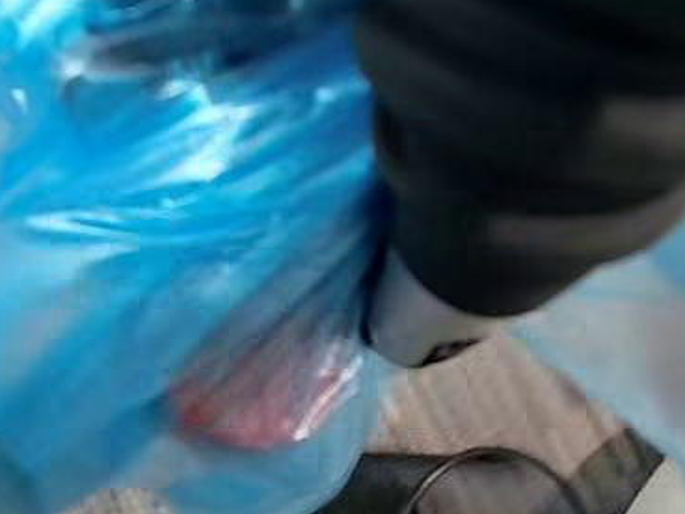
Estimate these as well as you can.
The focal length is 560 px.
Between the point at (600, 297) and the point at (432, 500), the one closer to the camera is the point at (600, 297).
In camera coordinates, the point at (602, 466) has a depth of 32.6 inches.
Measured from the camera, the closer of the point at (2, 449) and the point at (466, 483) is the point at (2, 449).
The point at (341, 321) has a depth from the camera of 3.7 inches.
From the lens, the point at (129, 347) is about 3.2 inches away.
